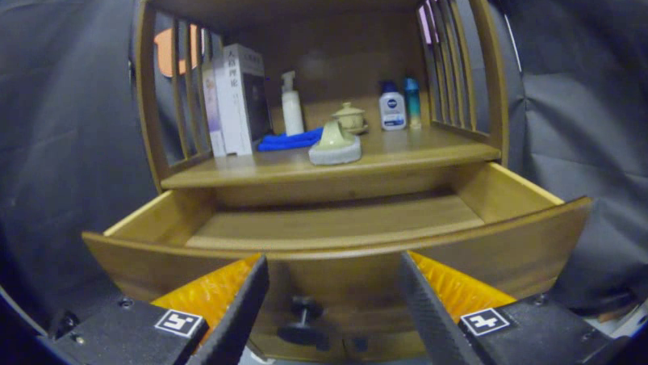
what is distance of point (154, 237) to the camera
Options: 12.3 inches | 6.2 inches

12.3 inches

From where the camera sits, does point (360, 117) lie nearer than point (281, 287)?
Options: No | Yes

No

Point (424, 113) is how far from the camera?
Options: 24.1 inches | 11.6 inches

24.1 inches

Find out if point (146, 25) is farther than 8 inches from the camera
Options: Yes | No

Yes

